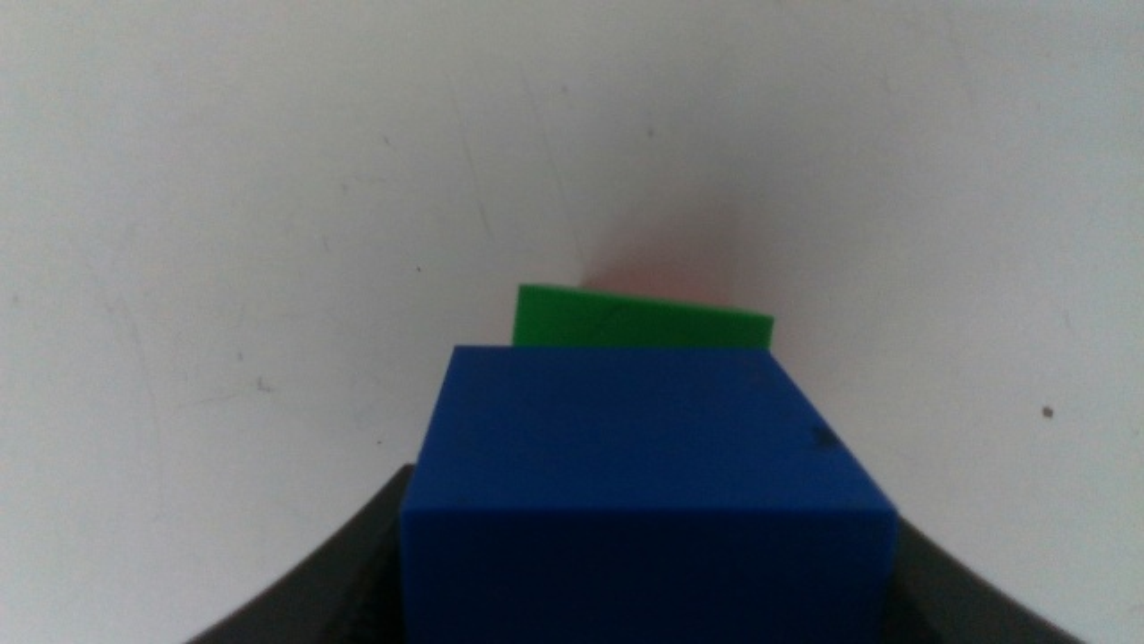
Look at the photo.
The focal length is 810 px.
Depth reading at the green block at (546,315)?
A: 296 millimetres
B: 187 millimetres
B: 187 millimetres
